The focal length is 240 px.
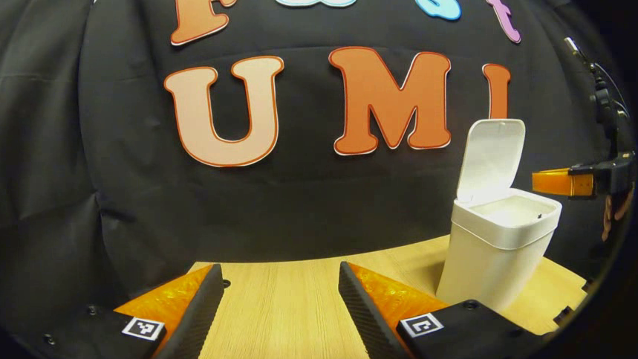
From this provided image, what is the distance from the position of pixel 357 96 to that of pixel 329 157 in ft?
0.611

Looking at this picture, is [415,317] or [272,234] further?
[272,234]

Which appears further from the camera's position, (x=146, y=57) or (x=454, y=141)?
(x=454, y=141)

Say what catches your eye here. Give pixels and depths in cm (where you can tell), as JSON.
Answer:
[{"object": "white desktop bin", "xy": [498, 255]}, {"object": "table", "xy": [279, 331], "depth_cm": 40.3}]

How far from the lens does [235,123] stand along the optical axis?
53.1cm

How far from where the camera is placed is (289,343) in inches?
14.46

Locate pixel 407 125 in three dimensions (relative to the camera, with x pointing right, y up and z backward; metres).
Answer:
(0.239, 0.154, -0.586)

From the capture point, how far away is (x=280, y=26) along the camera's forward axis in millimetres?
459

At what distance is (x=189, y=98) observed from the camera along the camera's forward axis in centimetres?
49.3

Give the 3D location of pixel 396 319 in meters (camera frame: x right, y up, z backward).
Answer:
(0.036, -0.067, -0.082)

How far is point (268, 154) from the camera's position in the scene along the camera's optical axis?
22.39 inches

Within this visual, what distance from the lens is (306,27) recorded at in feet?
1.531

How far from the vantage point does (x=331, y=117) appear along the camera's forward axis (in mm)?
556

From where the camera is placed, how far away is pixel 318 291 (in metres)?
0.548

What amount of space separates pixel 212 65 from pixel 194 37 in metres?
0.108

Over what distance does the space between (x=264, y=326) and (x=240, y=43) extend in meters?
0.745

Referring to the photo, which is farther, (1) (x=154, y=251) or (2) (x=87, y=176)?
(1) (x=154, y=251)

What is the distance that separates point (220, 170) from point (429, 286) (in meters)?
0.651
